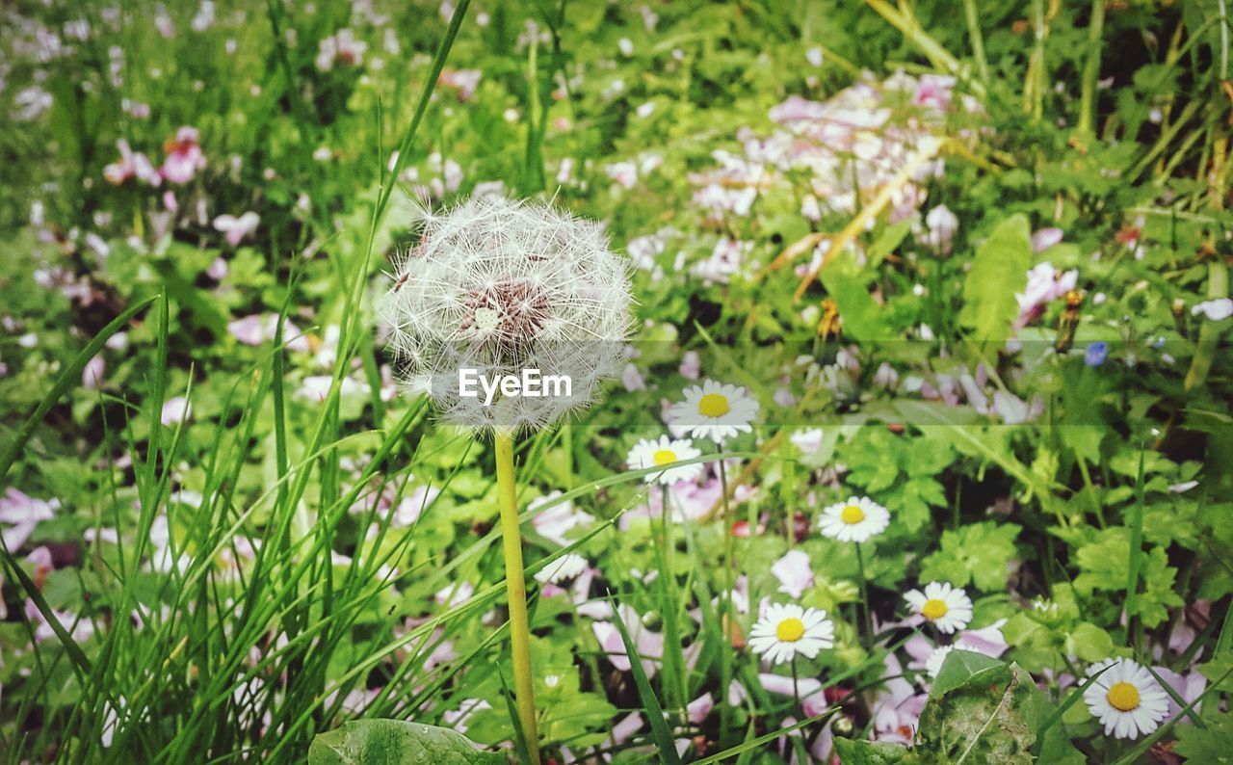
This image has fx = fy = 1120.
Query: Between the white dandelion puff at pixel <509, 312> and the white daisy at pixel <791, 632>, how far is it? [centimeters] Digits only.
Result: 11.4
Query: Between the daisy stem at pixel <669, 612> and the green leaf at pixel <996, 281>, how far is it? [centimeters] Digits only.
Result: 17.8
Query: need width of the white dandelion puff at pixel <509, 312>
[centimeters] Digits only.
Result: 4.7
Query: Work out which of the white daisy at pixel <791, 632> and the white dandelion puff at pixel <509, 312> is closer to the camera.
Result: white dandelion puff
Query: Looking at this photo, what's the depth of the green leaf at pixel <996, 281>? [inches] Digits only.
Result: 14.5
